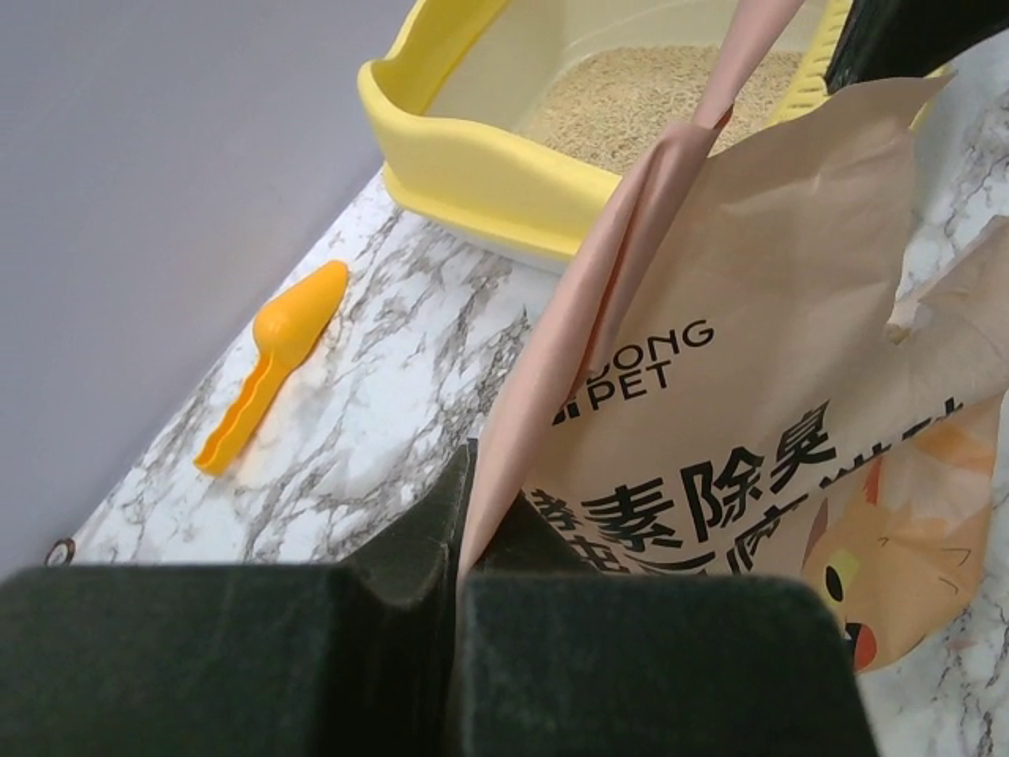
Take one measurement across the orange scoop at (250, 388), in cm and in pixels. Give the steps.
Actual size ≈ 21.8 cm
Opposite edges: (202, 469), (325, 265)
Apparent size = √((325 - 202)² + (469 - 265)²) = 238 px
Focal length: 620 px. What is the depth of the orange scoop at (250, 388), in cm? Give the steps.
Depth = focal length × actual size / apparent size = 620 × 21.8 / 238 = 56.8 cm
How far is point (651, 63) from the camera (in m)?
0.529
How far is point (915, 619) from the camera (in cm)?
22.9
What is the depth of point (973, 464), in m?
0.225
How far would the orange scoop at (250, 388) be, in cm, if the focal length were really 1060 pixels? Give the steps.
Depth = focal length × actual size / apparent size = 1060 × 21.8 / 238 = 97.1 cm
